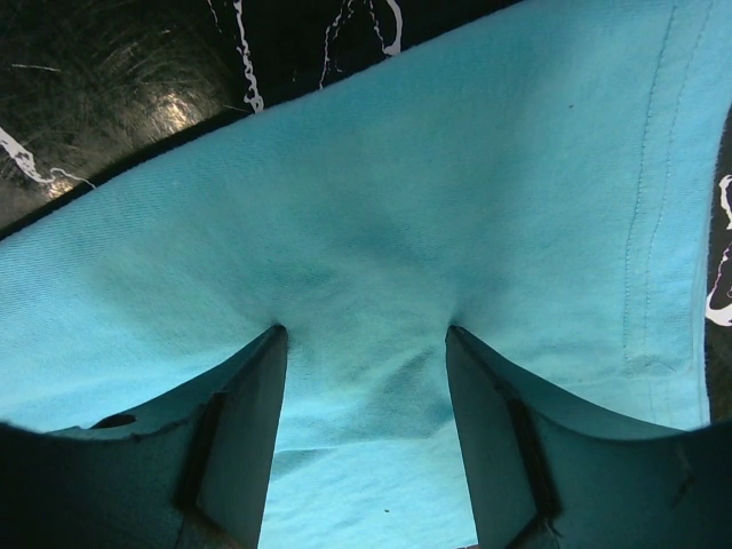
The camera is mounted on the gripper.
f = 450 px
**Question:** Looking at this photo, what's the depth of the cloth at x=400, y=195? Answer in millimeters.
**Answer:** approx. 117 mm

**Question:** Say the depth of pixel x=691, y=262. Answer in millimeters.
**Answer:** approx. 139 mm

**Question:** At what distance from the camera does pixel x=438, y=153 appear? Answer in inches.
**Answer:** approx. 4.3 in

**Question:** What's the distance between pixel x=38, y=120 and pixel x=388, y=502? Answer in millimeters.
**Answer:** approx. 210 mm

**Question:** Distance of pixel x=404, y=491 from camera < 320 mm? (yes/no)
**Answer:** yes

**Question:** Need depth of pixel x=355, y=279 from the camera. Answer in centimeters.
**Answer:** approx. 13.2 cm

